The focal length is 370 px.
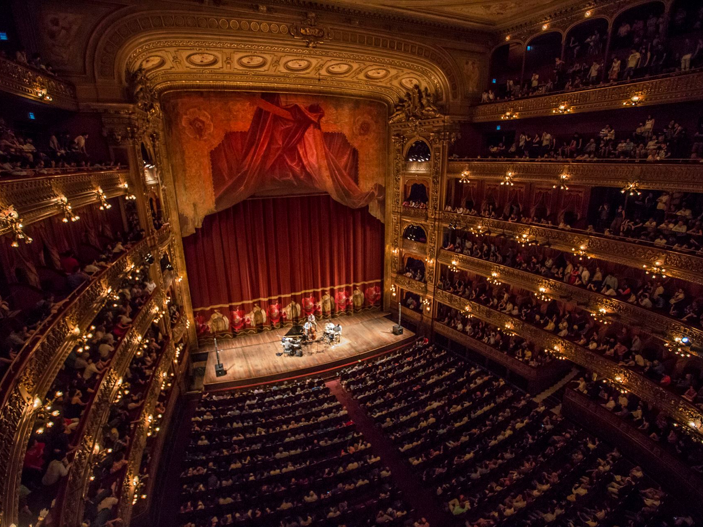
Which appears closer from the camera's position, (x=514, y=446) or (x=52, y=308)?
(x=52, y=308)

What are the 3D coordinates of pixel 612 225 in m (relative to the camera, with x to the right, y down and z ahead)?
(8.37, -1.24, 12.18)

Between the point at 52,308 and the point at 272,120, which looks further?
the point at 272,120

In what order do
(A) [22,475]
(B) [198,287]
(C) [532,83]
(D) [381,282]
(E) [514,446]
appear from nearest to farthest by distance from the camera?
1. (A) [22,475]
2. (E) [514,446]
3. (C) [532,83]
4. (B) [198,287]
5. (D) [381,282]

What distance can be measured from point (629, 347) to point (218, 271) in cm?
1611

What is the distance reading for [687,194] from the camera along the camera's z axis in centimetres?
1099

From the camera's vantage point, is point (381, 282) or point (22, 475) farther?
point (381, 282)

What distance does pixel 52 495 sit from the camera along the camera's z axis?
586 centimetres

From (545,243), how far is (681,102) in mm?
5241

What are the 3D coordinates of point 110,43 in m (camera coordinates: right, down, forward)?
(-6.66, -6.10, 10.27)

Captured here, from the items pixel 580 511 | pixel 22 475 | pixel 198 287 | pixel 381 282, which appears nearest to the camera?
pixel 22 475

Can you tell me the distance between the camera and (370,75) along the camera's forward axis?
1555 cm

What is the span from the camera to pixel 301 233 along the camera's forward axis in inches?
726

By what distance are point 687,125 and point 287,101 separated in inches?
544

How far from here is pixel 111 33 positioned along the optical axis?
33.3 feet

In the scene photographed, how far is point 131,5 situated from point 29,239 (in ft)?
27.3

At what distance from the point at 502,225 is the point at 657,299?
5.29 metres

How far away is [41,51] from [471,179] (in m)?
14.6

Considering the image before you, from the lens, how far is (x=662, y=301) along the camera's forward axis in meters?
11.3

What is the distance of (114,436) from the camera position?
8377mm

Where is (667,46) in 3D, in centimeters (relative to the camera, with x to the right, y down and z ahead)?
(940, -646, 1133)

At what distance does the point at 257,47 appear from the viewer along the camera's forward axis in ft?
39.8

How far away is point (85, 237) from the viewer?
31.0ft
